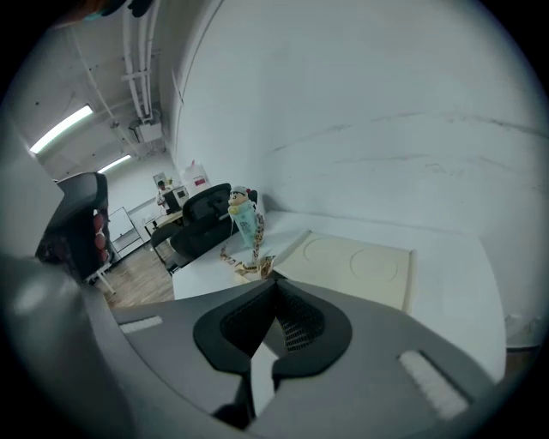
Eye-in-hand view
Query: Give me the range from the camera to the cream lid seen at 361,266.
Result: 19.3 centimeters
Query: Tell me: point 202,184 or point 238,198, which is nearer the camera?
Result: point 238,198
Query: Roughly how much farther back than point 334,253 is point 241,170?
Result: 56.7 centimeters
